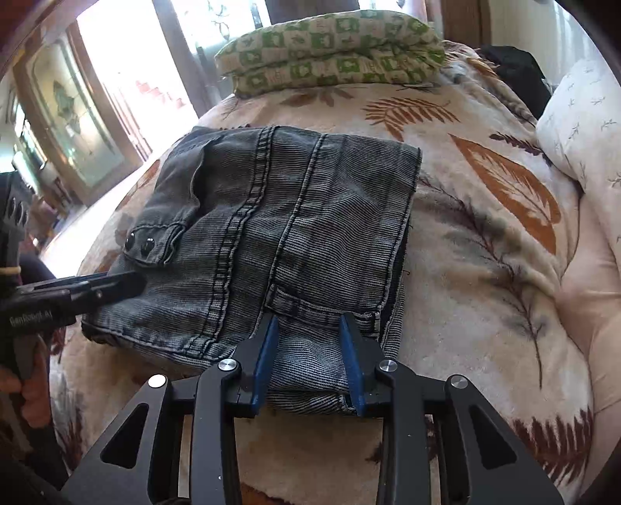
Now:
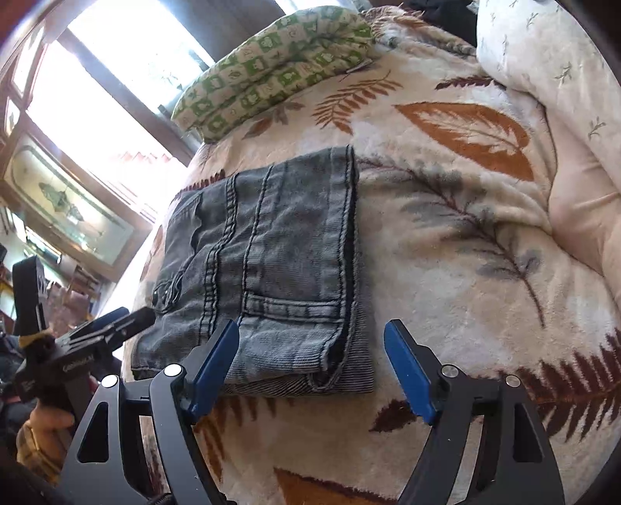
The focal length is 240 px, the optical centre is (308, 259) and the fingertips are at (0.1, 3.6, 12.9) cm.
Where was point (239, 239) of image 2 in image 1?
[276, 213]
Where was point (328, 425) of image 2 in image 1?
[316, 444]
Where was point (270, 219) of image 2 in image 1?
[321, 200]
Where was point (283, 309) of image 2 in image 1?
[322, 317]
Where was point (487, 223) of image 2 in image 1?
[517, 279]
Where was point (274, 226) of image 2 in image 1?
[328, 213]
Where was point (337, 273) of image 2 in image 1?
[382, 285]
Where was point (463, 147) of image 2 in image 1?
[507, 200]
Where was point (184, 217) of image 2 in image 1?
[190, 153]
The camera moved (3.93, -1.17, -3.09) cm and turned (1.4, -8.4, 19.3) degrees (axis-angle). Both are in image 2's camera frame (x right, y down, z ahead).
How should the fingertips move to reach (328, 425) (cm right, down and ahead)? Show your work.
Match in image 1: (316, 444)
Lens distortion: too large to triangulate
Depth ≈ 12.3 cm
Right of the camera ≈ 1.3 cm
Down from the camera ≈ 10.4 cm
Offset = (right, down, depth) - fingertips = (1.3, 10.4, 12.3) - (0.1, 3.6, 12.9) = (1.2, 6.8, -0.6) cm
If I closed now, would that point be between the fingertips? no
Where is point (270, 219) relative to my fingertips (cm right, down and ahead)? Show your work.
Match in image 1: (321, 200)
Lens distortion: small
Corrected for the turn = (321, 200) rotated by (-1.4, 8.4, -19.3) degrees = (336, 198)
Parallax in x = 336 - 270 = 66 px
Pixels from centre = 336 - 308 = 28 px
Depth = (focal length × move right - pixels from centre × move ahead) / parallax = (240 × 3.93 - 28 × (-3.09)) / 66 = (943.2 - (-86.52)) / 66 = 1029.72 / 66 = 15.6 cm
Right of the camera = (x - centre x) × depth / focal length = (270 - 308) × 15.6 / 240 = -2.5 cm
Down from the camera = (y - centre y) × depth / focal length = (219 - 259) × 15.6 / 240 = -2.6 cm
Offset = (right, down, depth) - fingertips = (-2.5, -2.6, 15.6) - (0.1, 3.6, 12.9) = (-2.6, -6.2, 2.7) cm
If I closed now, would that point be between the fingertips? no
